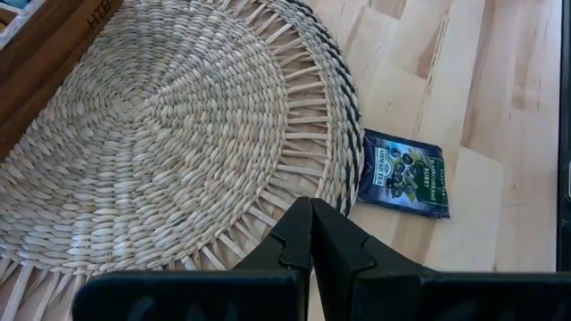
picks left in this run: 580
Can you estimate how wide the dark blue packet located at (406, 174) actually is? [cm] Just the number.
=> 6.9
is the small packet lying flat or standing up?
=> It's lying flat on the table.
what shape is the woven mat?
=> The woven mat is round.
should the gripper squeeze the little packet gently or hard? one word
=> Gently
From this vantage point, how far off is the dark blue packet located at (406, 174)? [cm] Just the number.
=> 24.0
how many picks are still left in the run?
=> There are 580 picks left in the run.
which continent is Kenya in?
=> Kenya is in Africa.
